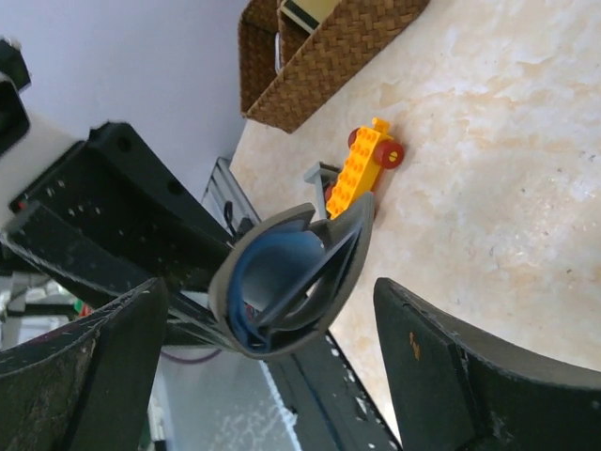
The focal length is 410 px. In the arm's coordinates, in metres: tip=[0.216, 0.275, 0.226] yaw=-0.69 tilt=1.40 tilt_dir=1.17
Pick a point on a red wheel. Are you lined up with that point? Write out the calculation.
Red wheel: at (388, 154)
Where the gripper would land if lowered vertically: (271, 284)
Gap right in the image ≈ -0.100 m (measured in the arm's xy plane; from this camera angle, the point appears right of the landing spot)
Gap up in the image ≈ 0.170 m
Image right, in the arm's axes = (cos(yaw), sin(yaw)) = (cos(-0.69), sin(-0.69)) = (0.771, -0.637)
Image up, in the arm's axes = (-sin(yaw), cos(yaw)) = (0.637, 0.771)
Move = gap right · image right + gap up · image up = -0.100 · (0.771, -0.637) + 0.170 · (0.637, 0.771) = (0.031, 0.195) m
New position = tip + move = (0.216, 0.275) + (0.031, 0.195) = (0.247, 0.470) m
Length of the move = √(0.031² + 0.195²) = 0.197 m
Lined up (within 0.02 m)? 0.197 ≥ 0.02, so no
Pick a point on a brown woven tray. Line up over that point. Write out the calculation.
Brown woven tray: at (324, 56)
Where the gripper would land if lowered vertically: (271, 284)
Gap right in the image ≈ -0.143 m (measured in the arm's xy plane; from this camera angle, the point appears right of the landing spot)
Gap up in the image ≈ 0.303 m
Image right, in the arm's axes = (cos(yaw), sin(yaw)) = (cos(-0.69), sin(-0.69)) = (0.771, -0.637)
Image up, in the arm's axes = (-sin(yaw), cos(yaw)) = (0.637, 0.771)
Move = gap right · image right + gap up · image up = -0.143 · (0.771, -0.637) + 0.303 · (0.637, 0.771) = (0.083, 0.325) m
New position = tip + move = (0.216, 0.275) + (0.083, 0.325) = (0.299, 0.600) m
Length of the move = √(0.083² + 0.325²) = 0.335 m
Already lined up (within 0.02 m)? 0.335 ≥ 0.02, so no
